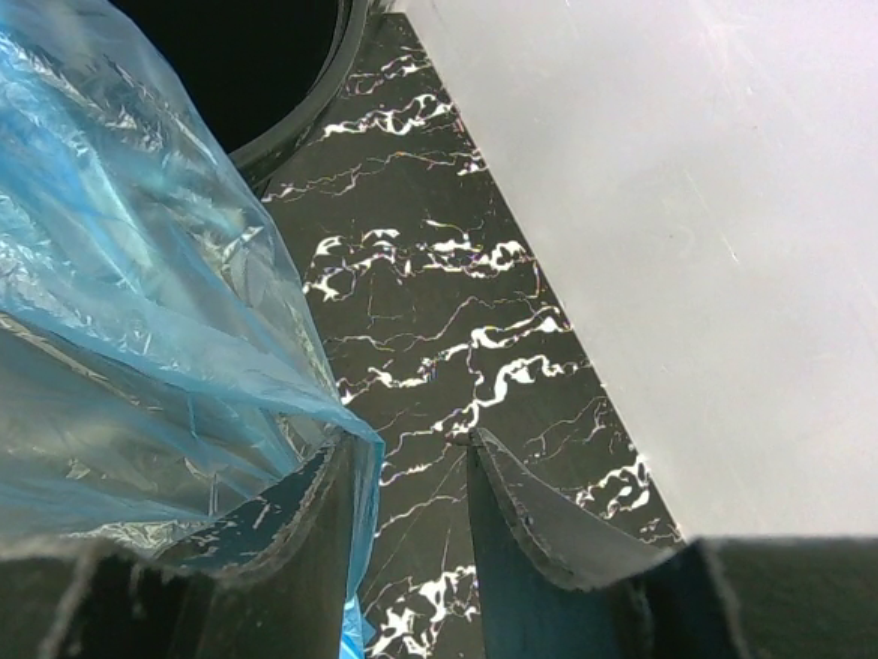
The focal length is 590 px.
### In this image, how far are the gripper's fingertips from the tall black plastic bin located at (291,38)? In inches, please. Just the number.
7.0

